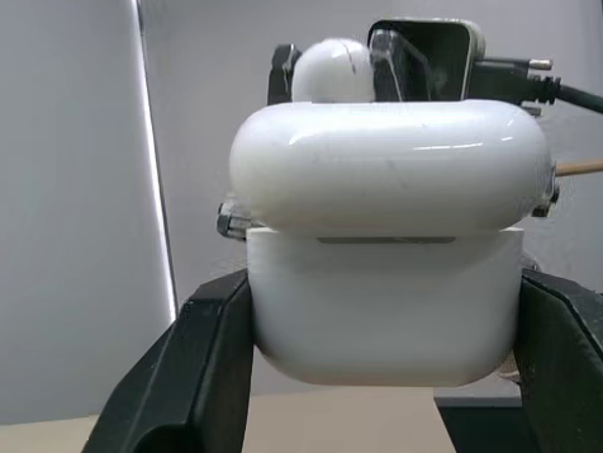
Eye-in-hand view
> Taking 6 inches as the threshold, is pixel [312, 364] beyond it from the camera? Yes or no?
No
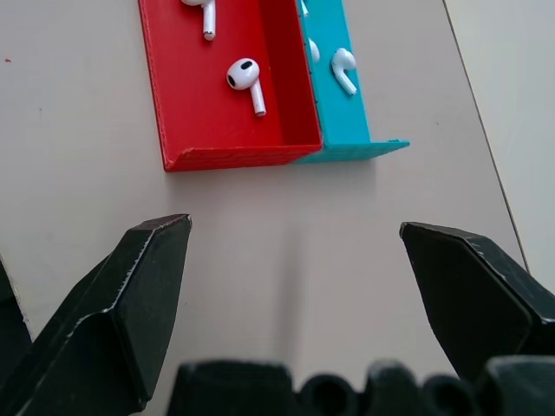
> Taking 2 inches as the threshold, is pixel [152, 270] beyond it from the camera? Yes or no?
Yes
